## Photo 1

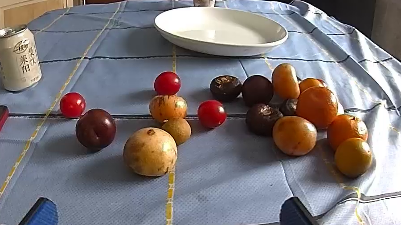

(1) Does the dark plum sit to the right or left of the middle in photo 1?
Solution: left
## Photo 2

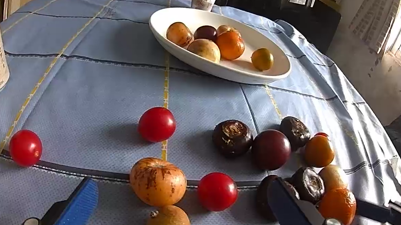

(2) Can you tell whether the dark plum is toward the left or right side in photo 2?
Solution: right
